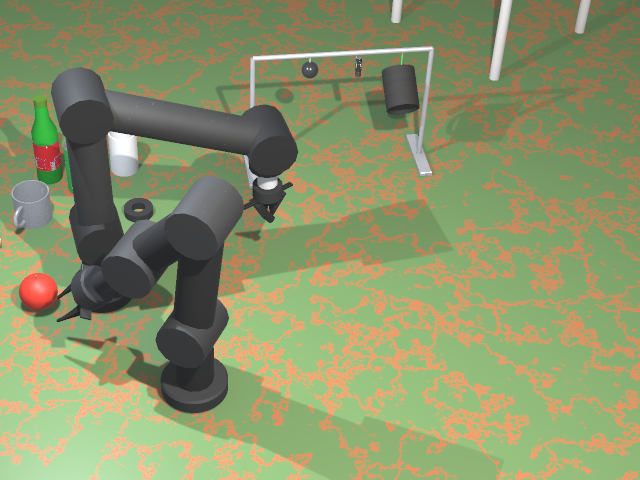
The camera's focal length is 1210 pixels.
The roll of tape at (138,205) lies at a distance from the mug at (400,89) of about 0.67 meters.
The mug at (400,89) measures 0.08 meters across.
Measured across, the bottle comes to 0.06 meters.
Looking through the camera, the mug at (400,89) is about 2.85 meters away.
